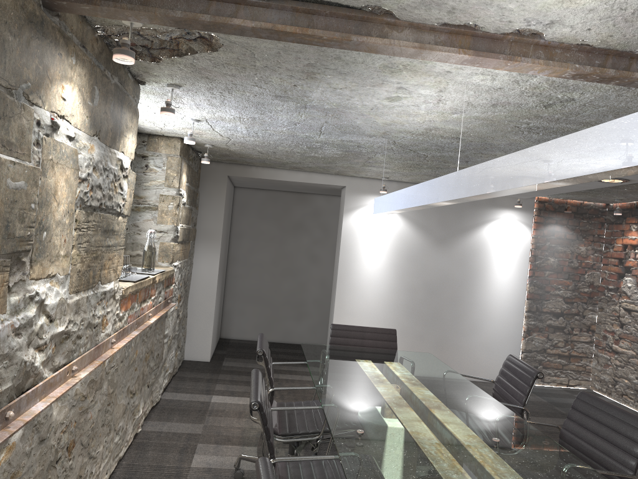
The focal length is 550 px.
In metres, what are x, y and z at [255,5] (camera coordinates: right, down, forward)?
(-0.20, -0.75, 1.76)

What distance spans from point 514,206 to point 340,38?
5006 millimetres

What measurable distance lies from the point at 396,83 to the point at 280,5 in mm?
873

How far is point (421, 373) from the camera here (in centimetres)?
319

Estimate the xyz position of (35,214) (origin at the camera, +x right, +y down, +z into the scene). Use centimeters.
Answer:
(-89, -8, 173)

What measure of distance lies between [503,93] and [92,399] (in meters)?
2.33

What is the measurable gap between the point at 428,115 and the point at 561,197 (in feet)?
11.0

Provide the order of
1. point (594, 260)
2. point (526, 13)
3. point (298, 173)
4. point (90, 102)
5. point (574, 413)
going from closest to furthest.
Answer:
point (526, 13)
point (90, 102)
point (574, 413)
point (594, 260)
point (298, 173)

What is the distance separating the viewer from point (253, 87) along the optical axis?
277cm

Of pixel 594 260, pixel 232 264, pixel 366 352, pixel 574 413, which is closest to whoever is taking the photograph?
pixel 574 413

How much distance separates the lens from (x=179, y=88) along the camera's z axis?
291 centimetres

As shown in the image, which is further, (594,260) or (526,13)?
(594,260)

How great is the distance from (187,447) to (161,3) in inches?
110

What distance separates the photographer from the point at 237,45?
2.18 m

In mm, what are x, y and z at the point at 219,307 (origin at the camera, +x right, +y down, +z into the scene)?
(-1207, 828, 6709)

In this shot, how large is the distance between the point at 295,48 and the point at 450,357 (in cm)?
482

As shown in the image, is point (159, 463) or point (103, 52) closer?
point (103, 52)

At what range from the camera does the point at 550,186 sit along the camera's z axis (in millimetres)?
1543

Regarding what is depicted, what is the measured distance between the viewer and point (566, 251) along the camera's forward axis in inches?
218

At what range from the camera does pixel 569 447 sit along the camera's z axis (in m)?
2.49

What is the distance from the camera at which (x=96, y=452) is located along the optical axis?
271 centimetres

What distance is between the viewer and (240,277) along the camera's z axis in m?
7.32

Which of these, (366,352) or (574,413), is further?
(366,352)
